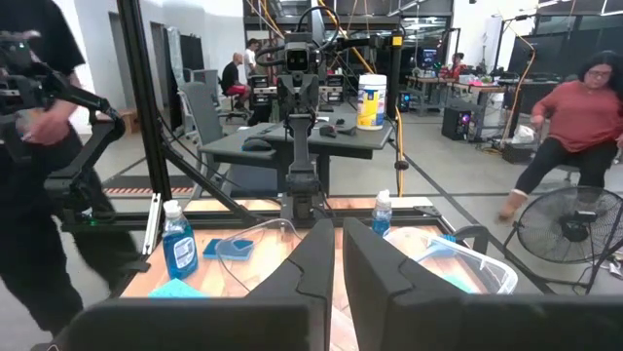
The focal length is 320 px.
- how far away is pixel x=248, y=170 from the camera in this shot
- 1.86m.
- please estimate depth for pixel x=114, y=157
- 4.12m.
- Tell me the distance from the viewpoint to pixel x=509, y=126.
- 4.22m.
- Is it the case that pixel x=568, y=93 lies farther from the camera than pixel x=559, y=261? True or false?
- True.
- quick q: pixel x=529, y=69 under 7m from the cam? True or false?
- True.
- How far away does pixel x=579, y=207 sit from the point where this was shot?
- 1.79m.
